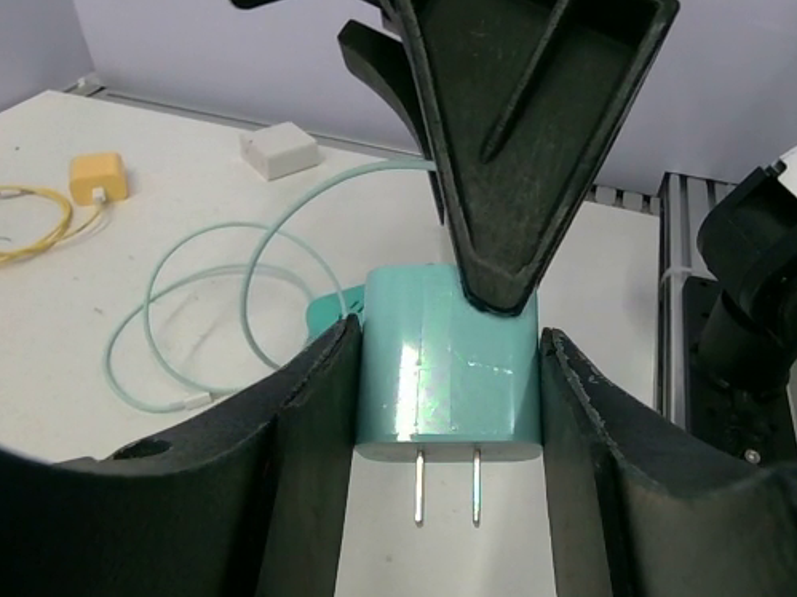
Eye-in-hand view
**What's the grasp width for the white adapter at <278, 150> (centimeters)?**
approximately 7.3cm

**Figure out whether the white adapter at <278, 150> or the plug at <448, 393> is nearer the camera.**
the plug

